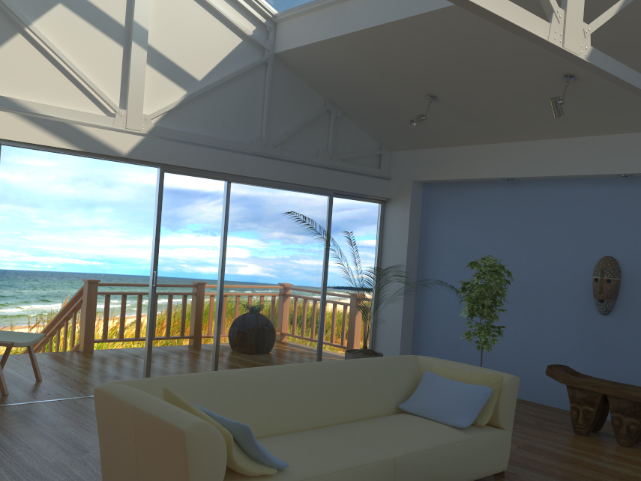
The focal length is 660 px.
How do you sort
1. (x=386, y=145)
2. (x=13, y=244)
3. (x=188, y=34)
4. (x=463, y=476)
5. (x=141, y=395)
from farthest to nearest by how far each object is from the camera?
(x=13, y=244)
(x=386, y=145)
(x=188, y=34)
(x=463, y=476)
(x=141, y=395)

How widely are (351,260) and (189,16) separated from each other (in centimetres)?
310

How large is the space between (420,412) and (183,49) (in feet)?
12.6

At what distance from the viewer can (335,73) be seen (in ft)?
21.5

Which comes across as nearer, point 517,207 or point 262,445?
point 262,445

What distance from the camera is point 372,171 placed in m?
7.60

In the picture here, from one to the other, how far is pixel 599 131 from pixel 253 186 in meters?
3.25

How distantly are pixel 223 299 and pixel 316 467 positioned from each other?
3452mm

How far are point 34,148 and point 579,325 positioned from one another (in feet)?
16.3

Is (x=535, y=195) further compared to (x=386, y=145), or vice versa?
(x=386, y=145)

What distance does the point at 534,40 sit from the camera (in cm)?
255

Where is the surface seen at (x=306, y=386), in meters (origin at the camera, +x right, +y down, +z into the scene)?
(-0.08, 0.85, 3.87)

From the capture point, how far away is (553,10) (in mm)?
2611

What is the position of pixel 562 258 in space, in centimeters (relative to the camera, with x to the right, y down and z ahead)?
(233, 17, 631)

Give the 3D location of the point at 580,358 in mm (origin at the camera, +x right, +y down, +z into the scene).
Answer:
(2428, 1102, 6112)

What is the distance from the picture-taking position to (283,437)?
11.5 ft

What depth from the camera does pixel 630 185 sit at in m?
5.87

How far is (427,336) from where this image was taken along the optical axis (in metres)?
7.48

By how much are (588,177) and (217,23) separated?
3.73m

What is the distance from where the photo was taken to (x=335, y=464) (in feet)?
10.3

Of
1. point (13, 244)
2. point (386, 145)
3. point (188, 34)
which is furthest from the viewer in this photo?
point (13, 244)

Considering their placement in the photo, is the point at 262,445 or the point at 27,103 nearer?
the point at 262,445

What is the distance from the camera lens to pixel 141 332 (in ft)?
40.4
